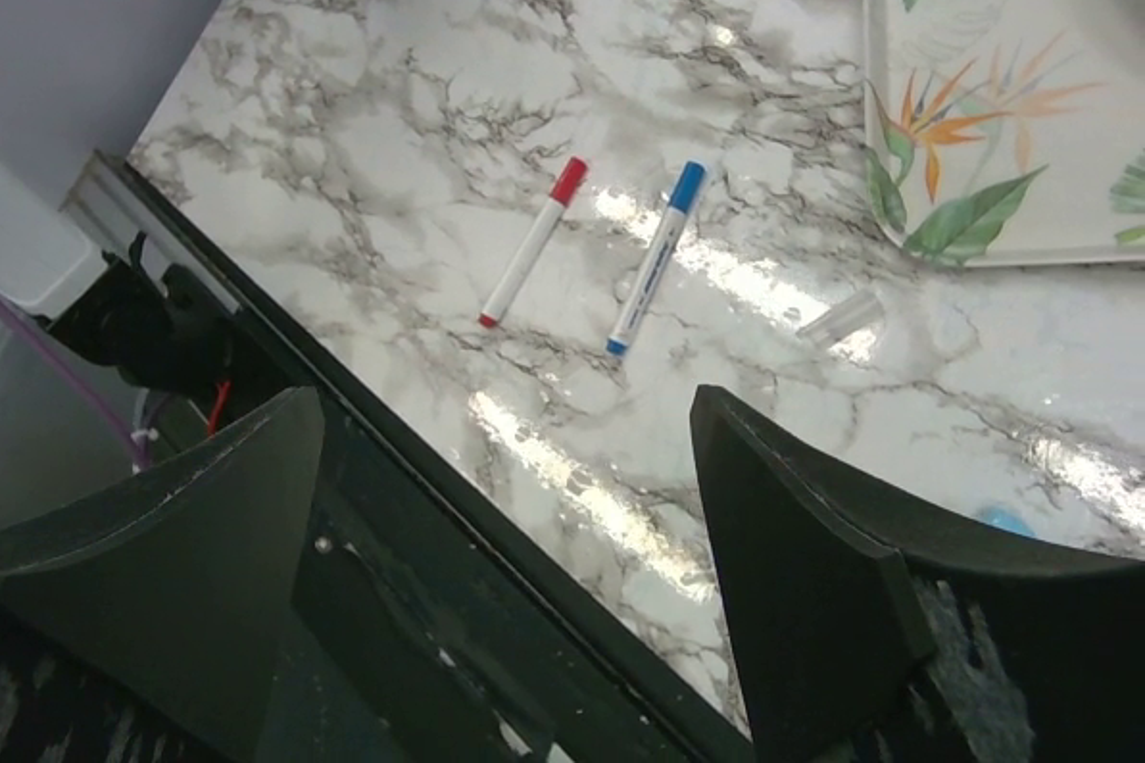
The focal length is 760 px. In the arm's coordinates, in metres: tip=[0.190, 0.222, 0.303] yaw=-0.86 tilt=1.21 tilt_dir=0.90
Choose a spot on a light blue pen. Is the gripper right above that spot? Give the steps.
Light blue pen: pixel (690, 181)
Spot straight below the gripper: (766, 481)
Gap right in the image ~ -0.025 m
Gap up in the image ~ 0.173 m
Image right, in the arm's axes = (cos(yaw), sin(yaw)) = (cos(-0.86), sin(-0.86)) = (0.652, -0.758)
Image up, in the arm's axes = (-sin(yaw), cos(yaw)) = (0.758, 0.652)
Move = gap right * image right + gap up * image up = -0.025 * (0.652, -0.758) + 0.173 * (0.758, 0.652) = (0.115, 0.132) m
Goal = tip + move = (0.190, 0.222) + (0.115, 0.132) = (0.305, 0.354) m
Length of the move = sqrt(0.115**2 + 0.132**2) = 0.175 m
Lined up (within 0.02 m)? 0.175 >= 0.02, so no
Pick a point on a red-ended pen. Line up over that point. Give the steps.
Red-ended pen: pixel (571, 177)
Spot straight below the gripper: (766, 481)
Gap right in the image ~ -0.102 m
Gap up in the image ~ 0.193 m
Image right, in the arm's axes = (cos(yaw), sin(yaw)) = (cos(-0.86), sin(-0.86)) = (0.652, -0.758)
Image up, in the arm's axes = (-sin(yaw), cos(yaw)) = (0.758, 0.652)
Move = gap right * image right + gap up * image up = -0.102 * (0.652, -0.758) + 0.193 * (0.758, 0.652) = (0.080, 0.203) m
Goal = tip + move = (0.190, 0.222) + (0.080, 0.203) = (0.270, 0.425) m
Length of the move = sqrt(0.080**2 + 0.203**2) = 0.218 m
Lined up before the move (within 0.02 m)? 0.218 >= 0.02, so no
